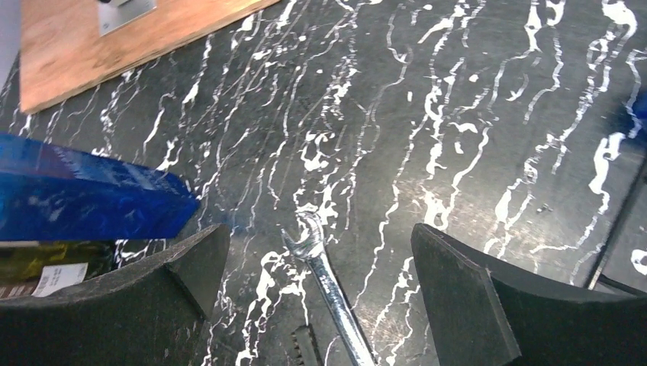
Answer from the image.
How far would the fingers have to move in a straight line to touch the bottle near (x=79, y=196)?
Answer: 21.9 centimeters
